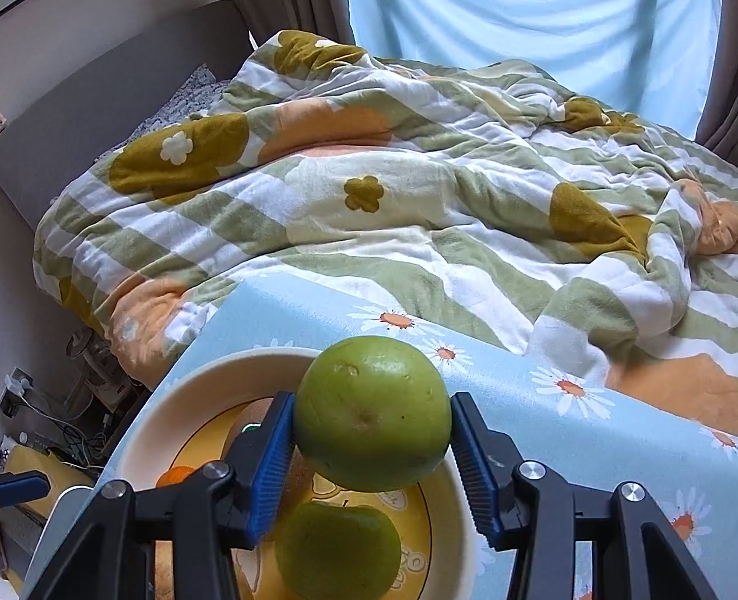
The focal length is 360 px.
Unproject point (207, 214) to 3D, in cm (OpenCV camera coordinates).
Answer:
(-29.2, -15.6, 59.2)

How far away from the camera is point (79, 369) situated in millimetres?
956

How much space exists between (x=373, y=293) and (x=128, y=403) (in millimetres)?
1002

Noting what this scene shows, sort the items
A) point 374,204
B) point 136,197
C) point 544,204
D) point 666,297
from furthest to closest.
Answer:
point 136,197, point 374,204, point 544,204, point 666,297

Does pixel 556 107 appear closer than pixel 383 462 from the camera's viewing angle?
No

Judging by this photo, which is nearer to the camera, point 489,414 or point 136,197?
point 489,414

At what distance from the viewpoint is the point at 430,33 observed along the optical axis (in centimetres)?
103.1

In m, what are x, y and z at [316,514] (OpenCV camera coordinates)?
(-0.021, 0.084, 0.121)

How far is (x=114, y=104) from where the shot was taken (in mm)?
781

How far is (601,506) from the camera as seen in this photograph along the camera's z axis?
0.205 ft

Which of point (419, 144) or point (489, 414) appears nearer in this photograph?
point (489, 414)

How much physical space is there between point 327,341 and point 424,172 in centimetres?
40.4

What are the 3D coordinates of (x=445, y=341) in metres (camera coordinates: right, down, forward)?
(0.051, 0.028, 0.235)

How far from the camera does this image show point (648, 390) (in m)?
0.308

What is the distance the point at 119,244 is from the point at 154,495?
0.706 m

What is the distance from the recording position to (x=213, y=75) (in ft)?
3.327

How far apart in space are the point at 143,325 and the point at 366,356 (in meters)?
0.571

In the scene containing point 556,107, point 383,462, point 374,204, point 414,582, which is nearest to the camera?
point 383,462

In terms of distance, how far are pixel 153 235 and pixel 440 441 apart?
677mm

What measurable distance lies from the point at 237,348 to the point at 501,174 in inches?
19.21

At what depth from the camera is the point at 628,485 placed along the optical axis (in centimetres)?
6.3

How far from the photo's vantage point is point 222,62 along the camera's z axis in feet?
3.473

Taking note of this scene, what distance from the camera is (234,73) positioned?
1.119m
